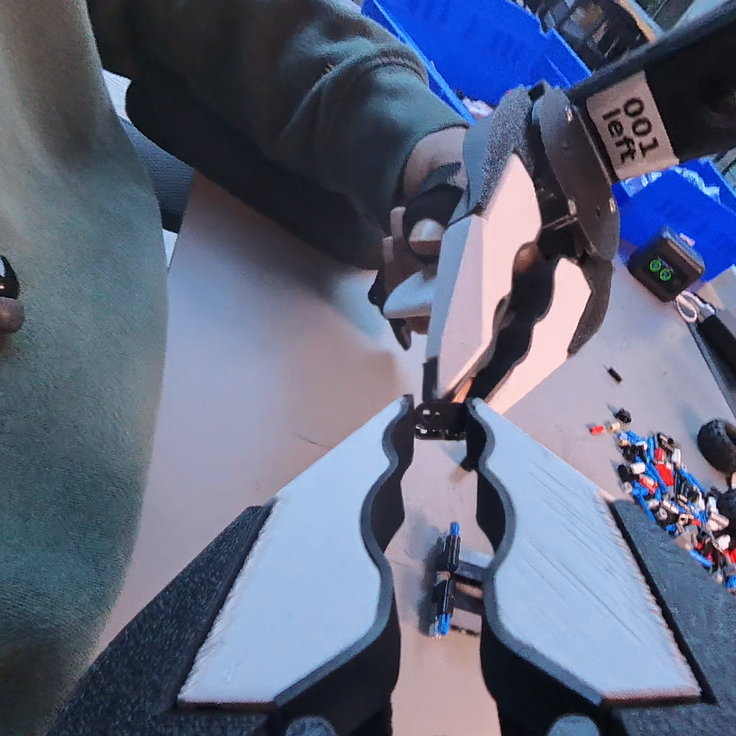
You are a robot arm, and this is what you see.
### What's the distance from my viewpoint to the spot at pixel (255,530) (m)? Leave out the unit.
0.090

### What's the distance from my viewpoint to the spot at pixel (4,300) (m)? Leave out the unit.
0.159

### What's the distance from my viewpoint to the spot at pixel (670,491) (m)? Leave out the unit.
0.360

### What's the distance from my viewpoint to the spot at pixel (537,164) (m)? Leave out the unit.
0.206

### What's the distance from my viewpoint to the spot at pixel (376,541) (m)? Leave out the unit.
0.095

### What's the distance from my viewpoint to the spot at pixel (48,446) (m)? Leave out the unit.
0.154

